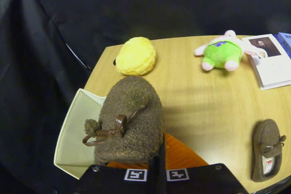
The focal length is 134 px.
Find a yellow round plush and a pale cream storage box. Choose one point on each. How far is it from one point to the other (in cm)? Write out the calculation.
Yellow round plush: at (136, 56), depth ≈ 44.4 cm
Pale cream storage box: at (73, 138), depth ≈ 24.8 cm
Difference in the image plane ≈ 29.0 cm
Depth difference = 44.4 − 24.8 = 19.6 cm
Straight-line distance = √(difference in the image plane² + depth difference²) = √(29.0² + 19.6²) = 35.0 cm
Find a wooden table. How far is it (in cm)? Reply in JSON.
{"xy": [219, 106], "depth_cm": 36.3}
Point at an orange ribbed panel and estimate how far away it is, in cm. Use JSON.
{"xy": [181, 155], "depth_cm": 9.0}
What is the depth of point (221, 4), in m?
0.463
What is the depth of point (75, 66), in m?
0.843
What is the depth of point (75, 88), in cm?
82.0
